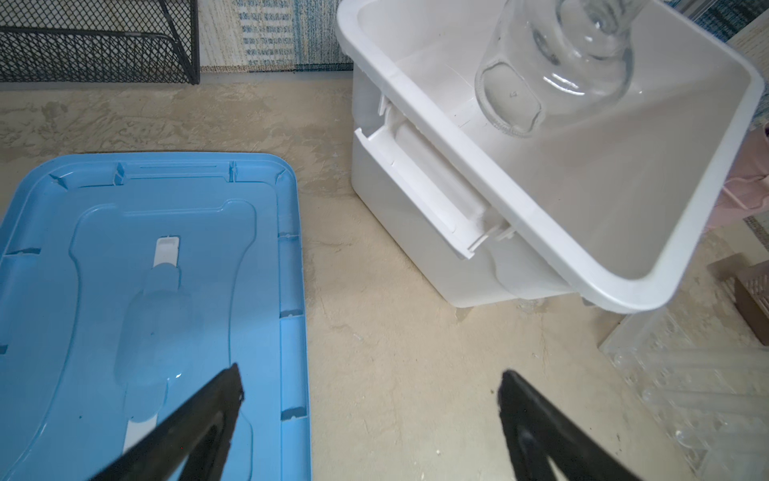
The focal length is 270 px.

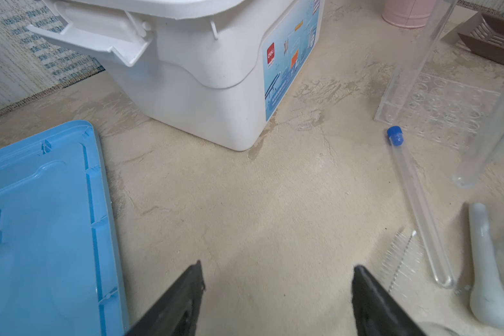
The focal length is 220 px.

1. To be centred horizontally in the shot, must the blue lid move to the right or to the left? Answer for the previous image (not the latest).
Right
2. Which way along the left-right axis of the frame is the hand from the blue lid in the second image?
Right
